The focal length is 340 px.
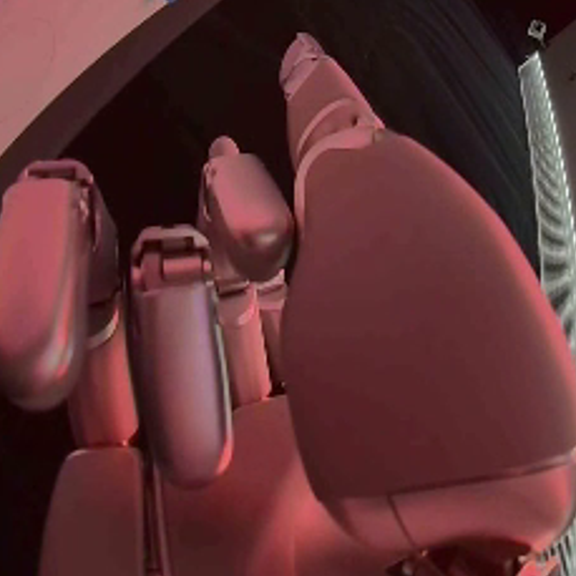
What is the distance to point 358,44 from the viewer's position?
989mm

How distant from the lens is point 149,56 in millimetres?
348

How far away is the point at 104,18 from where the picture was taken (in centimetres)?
20.5

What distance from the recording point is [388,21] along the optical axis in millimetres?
1127

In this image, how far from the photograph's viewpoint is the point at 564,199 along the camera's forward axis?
4.566 ft
